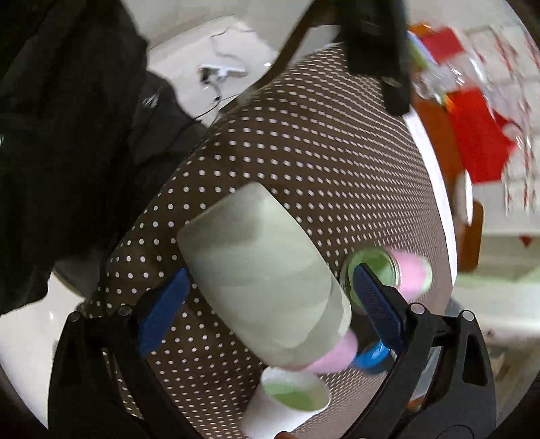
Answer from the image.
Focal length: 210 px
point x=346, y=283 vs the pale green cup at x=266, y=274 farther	point x=346, y=283
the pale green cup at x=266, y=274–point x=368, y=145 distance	18.5 cm
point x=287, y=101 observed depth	16.3 cm
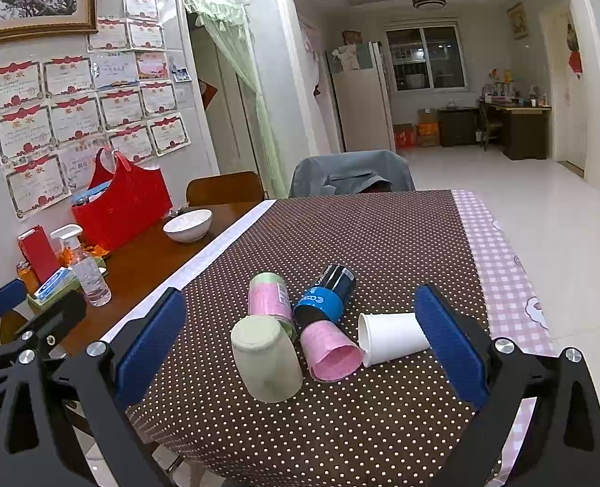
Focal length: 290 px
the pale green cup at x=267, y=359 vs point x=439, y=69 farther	point x=439, y=69
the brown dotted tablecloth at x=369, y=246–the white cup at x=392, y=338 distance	32.1 cm
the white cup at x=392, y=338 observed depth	32.6 cm
